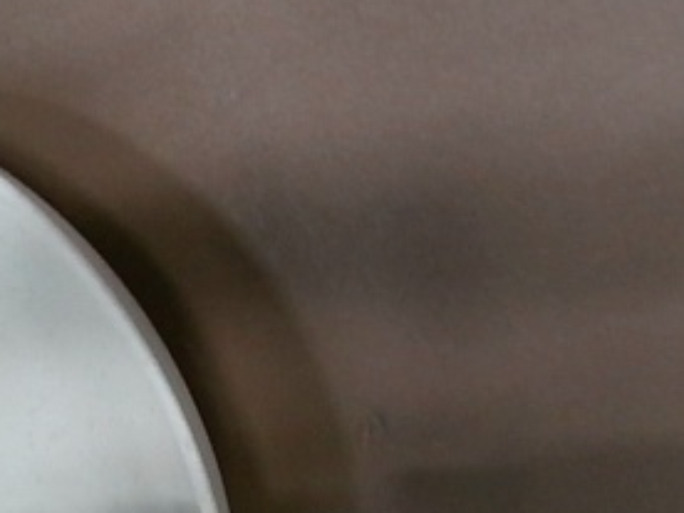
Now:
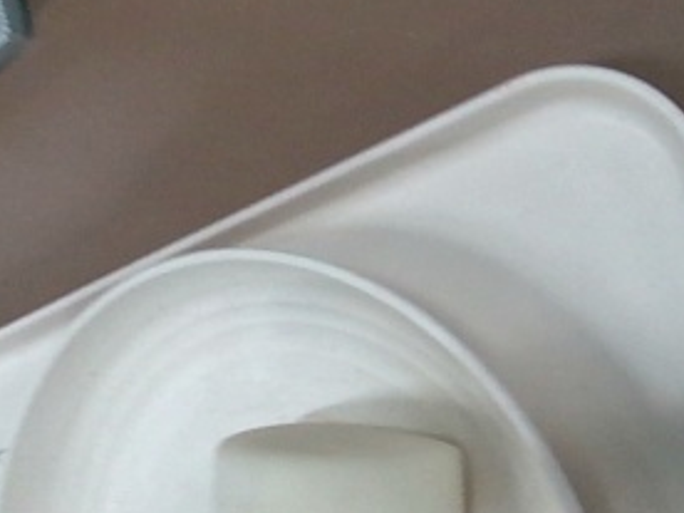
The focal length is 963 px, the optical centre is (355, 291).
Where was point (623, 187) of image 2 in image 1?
out of view
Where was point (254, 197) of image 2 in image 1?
out of view
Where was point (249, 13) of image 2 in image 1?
out of view
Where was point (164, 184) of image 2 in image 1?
out of view
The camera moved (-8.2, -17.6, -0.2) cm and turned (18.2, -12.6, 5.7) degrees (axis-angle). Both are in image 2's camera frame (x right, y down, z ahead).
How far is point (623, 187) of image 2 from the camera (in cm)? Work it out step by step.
Same point in image 1: out of view, so can't triangulate
Depth ≈ 21.6 cm
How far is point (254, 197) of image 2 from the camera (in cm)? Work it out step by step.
Same point in image 1: out of view, so can't triangulate
Depth ≈ 28.1 cm
